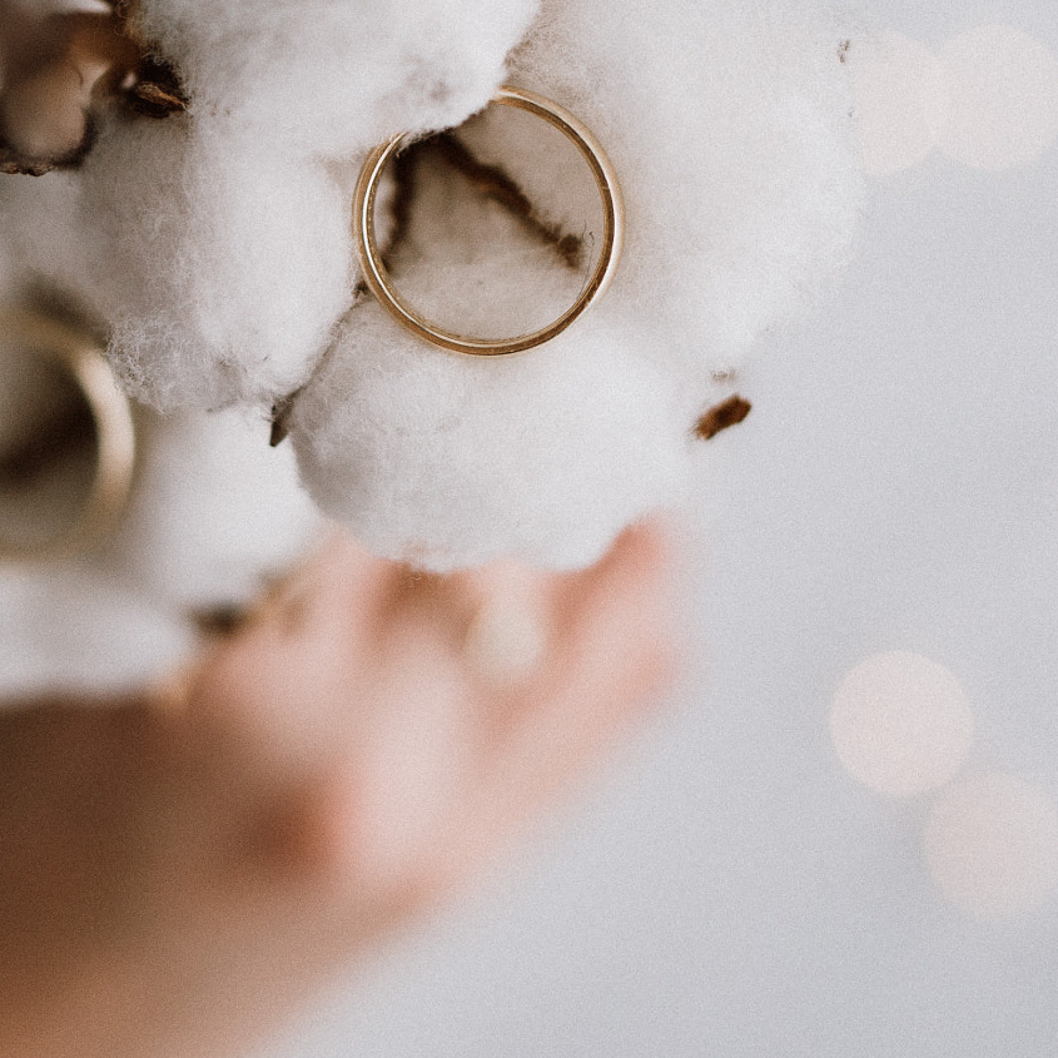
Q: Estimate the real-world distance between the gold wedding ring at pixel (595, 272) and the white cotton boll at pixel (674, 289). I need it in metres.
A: It comes to 0.007 m.
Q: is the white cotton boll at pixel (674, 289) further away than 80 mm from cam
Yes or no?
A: Yes.
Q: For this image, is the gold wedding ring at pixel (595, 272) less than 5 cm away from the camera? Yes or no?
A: No.
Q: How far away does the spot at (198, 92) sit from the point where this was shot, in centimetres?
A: I'd say 12.4 cm.
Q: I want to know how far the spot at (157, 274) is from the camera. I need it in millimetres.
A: Roughly 127 mm from the viewpoint.
